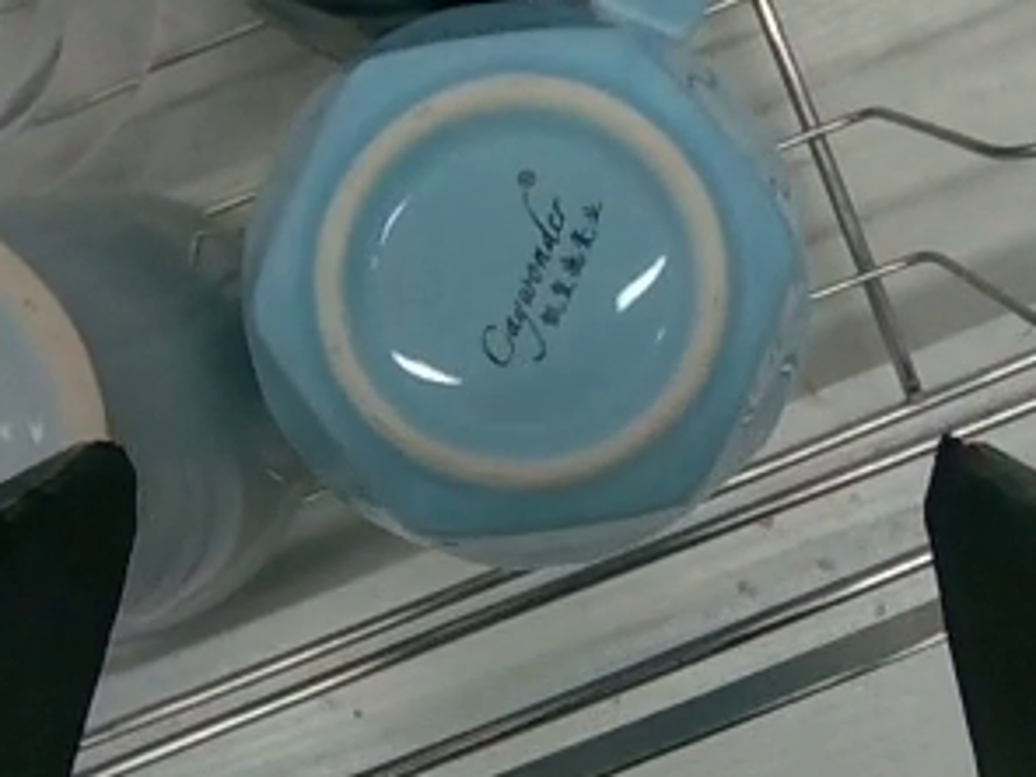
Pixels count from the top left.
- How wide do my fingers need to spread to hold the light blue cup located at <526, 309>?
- My estimate is 63 millimeters.
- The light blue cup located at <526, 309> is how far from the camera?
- The depth is 156 millimeters.
